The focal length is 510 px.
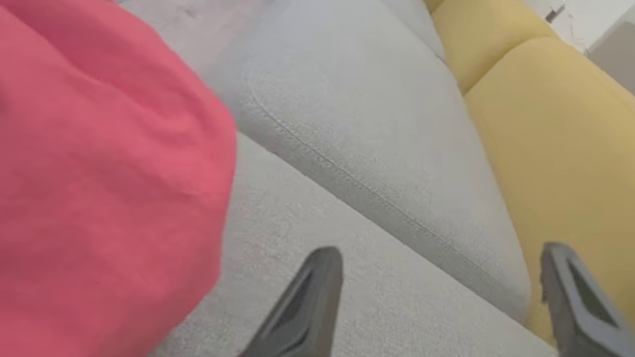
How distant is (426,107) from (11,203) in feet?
2.86

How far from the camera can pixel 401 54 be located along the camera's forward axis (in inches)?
46.10

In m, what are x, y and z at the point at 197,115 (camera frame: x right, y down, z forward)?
(-0.050, -0.027, 0.239)

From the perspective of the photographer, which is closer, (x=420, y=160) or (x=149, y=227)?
(x=149, y=227)

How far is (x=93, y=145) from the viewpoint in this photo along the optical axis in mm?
191

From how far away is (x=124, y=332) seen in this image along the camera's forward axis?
186 mm

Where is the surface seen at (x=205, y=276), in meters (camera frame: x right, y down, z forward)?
(-0.044, 0.040, 0.220)

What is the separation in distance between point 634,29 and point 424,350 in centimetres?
175.4

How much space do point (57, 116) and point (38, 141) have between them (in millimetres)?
12

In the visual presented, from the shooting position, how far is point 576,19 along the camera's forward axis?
1991mm

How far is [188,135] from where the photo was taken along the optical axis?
229 millimetres

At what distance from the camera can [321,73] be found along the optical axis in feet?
2.44

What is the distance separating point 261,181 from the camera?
0.42m

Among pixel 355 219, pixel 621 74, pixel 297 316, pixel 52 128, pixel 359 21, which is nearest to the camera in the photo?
pixel 297 316

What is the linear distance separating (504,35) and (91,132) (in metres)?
1.69

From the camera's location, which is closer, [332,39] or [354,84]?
[354,84]

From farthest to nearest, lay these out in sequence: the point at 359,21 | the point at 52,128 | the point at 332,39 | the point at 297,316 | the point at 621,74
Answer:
the point at 621,74 → the point at 359,21 → the point at 332,39 → the point at 52,128 → the point at 297,316

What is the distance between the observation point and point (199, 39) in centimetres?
145.9

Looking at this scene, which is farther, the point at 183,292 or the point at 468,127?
the point at 468,127

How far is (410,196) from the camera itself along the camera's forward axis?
0.67 meters

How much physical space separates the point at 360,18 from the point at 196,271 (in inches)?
41.76

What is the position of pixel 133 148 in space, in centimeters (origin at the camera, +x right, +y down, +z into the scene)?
(-6.5, -1.0, 20.4)

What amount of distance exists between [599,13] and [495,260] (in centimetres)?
161.6
